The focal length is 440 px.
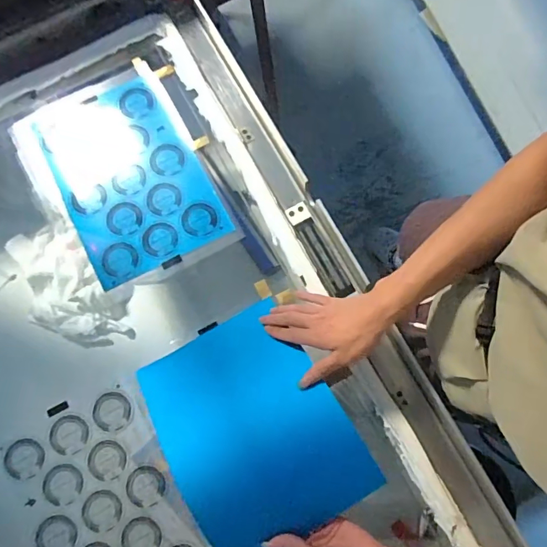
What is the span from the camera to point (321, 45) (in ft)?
5.574

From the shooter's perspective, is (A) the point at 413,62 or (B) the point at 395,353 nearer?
(B) the point at 395,353

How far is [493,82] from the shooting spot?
5.339 ft

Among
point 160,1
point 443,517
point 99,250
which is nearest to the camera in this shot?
point 443,517

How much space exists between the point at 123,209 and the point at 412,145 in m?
1.221

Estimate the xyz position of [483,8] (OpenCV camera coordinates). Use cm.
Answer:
(76.4, -95.1, 158.1)

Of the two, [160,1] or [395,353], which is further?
[160,1]

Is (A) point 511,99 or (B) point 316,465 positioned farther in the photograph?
(A) point 511,99

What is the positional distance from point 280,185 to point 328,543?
498 mm

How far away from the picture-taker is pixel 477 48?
162.9 cm

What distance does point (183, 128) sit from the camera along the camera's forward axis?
0.717m

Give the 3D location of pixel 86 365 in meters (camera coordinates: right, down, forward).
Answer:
(-0.329, 0.169, 0.826)

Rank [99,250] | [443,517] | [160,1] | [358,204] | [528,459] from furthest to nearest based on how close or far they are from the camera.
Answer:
[358,204], [160,1], [99,250], [443,517], [528,459]

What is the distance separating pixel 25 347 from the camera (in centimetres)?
85.4

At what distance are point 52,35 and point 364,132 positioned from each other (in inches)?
42.21

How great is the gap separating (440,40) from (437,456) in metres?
1.296

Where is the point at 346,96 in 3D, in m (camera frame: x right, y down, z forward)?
(0.281, -0.645, 1.654)

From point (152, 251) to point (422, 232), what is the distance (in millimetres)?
542

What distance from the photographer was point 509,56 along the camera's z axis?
1577mm

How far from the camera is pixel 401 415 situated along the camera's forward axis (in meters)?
0.584

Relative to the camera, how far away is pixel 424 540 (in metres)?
0.661

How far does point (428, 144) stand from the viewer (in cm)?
159.3

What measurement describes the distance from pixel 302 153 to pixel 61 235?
961mm
